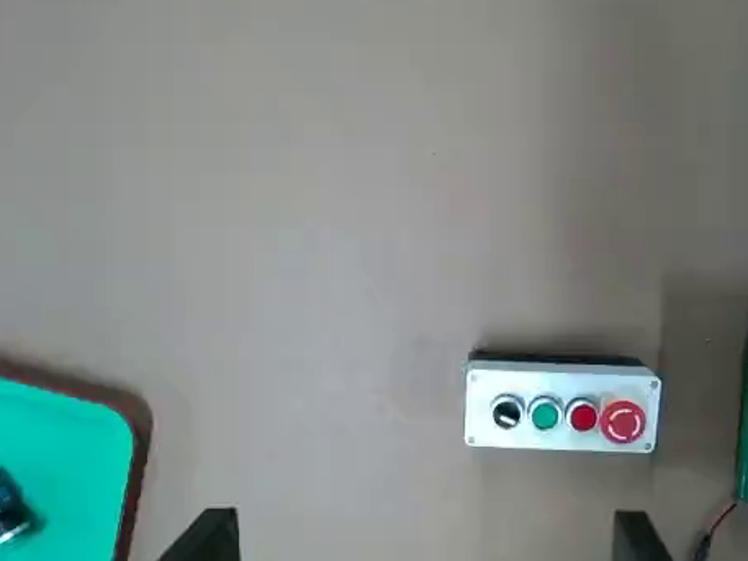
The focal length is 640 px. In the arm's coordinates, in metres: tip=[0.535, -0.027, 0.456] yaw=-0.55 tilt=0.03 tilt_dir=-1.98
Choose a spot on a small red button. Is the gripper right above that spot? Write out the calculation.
Small red button: at (622, 421)
Where the gripper would land: (461, 294)
Offset right in the image ≈ 0.138 m
Offset up in the image ≈ -0.101 m
Image right, in the arm's axes = (cos(yaw), sin(yaw)) = (cos(-0.55), sin(-0.55)) = (0.853, -0.523)
Image up, in the arm's axes = (-sin(yaw), cos(yaw)) = (0.523, 0.853)
Move = offset right · image right + offset up · image up = 0.138 · (0.853, -0.523) + (-0.101) · (0.523, 0.853) = (0.065, -0.158) m
Goal = tip + move = (0.535, -0.027) + (0.065, -0.158) = (0.600, -0.185) m
Length of the move = √(0.065² + (-0.158)²) = 0.171 m
Lined up (within 0.02 m)? 0.171 ≥ 0.02, so no
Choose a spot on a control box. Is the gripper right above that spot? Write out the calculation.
Control box: at (590, 404)
Where the gripper would land: (461, 294)
Offset right in the image ≈ 0.112 m
Offset up in the image ≈ -0.089 m
Image right, in the arm's axes = (cos(yaw), sin(yaw)) = (cos(-0.55), sin(-0.55)) = (0.853, -0.523)
Image up, in the arm's axes = (-sin(yaw), cos(yaw)) = (0.523, 0.853)
Move = offset right · image right + offset up · image up = 0.112 · (0.853, -0.523) + (-0.089) · (0.523, 0.853) = (0.049, -0.134) m
Goal = tip + move = (0.535, -0.027) + (0.049, -0.134) = (0.584, -0.161) m
Length of the move = √(0.049² + (-0.134)²) = 0.143 m
Lined up (within 0.02 m)? 0.143 ≥ 0.02, so no
